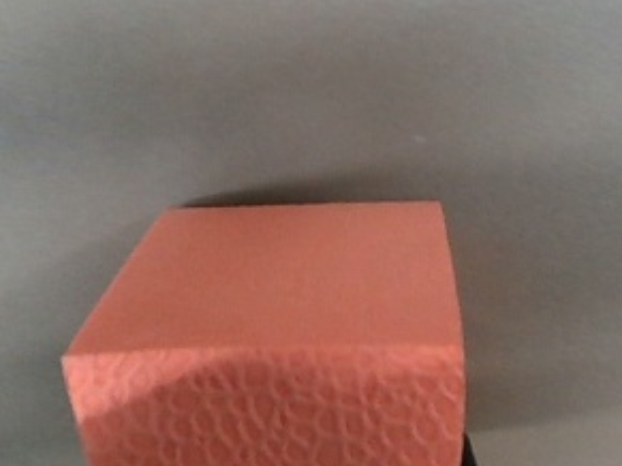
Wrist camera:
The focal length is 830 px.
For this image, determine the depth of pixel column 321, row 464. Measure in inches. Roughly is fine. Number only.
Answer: 5
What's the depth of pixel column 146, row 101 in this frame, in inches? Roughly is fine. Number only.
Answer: 7
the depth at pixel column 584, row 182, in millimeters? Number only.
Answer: 171
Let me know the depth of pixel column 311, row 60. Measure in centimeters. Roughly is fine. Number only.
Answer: 17
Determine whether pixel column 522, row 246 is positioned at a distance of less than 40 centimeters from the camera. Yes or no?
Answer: yes
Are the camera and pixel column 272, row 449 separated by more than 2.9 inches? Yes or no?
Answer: yes
